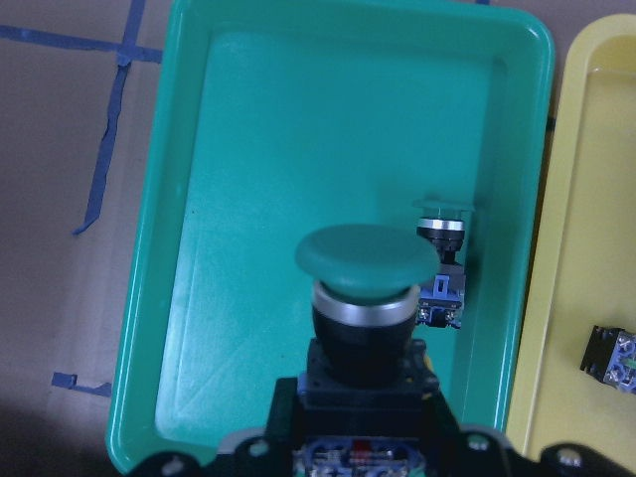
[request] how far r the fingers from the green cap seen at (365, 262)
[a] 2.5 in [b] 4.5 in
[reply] a
